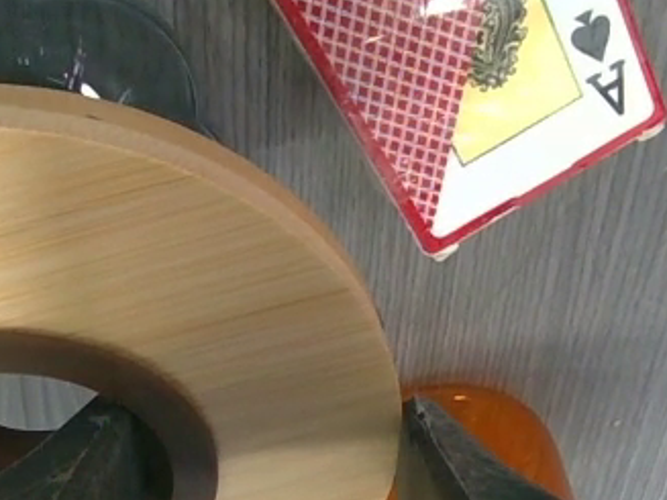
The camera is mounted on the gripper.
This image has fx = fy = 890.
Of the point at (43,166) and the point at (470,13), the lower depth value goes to the point at (43,166).
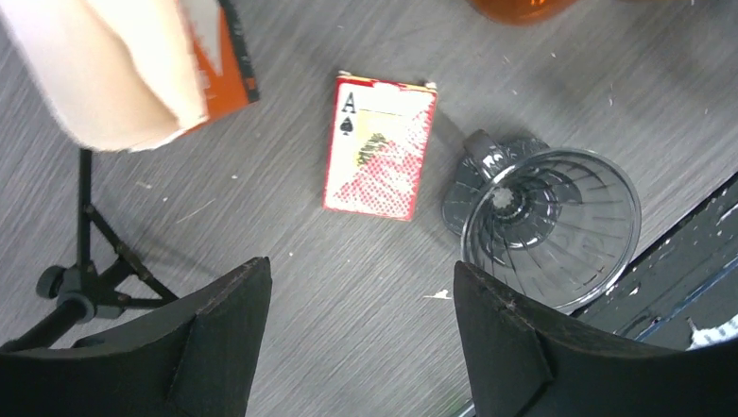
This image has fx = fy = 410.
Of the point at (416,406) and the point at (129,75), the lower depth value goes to the point at (129,75).
